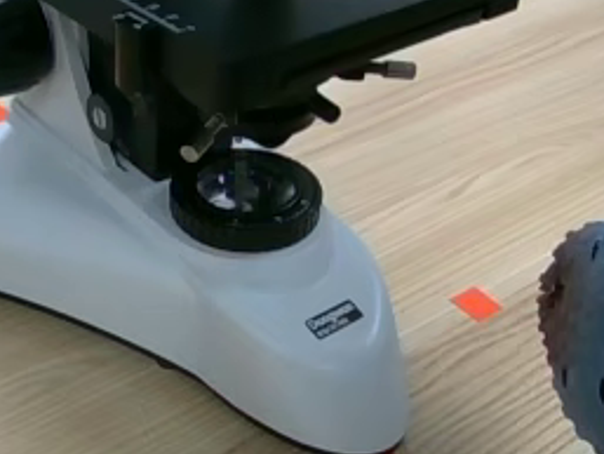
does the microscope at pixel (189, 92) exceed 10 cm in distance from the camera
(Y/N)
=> Y
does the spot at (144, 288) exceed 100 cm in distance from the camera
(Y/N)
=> N
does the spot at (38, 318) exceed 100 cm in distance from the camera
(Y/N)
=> N
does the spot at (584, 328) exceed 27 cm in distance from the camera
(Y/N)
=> N
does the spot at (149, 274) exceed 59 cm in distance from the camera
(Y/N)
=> N
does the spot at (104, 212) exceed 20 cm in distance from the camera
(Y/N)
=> Y
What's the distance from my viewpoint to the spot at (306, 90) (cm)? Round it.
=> 30 cm
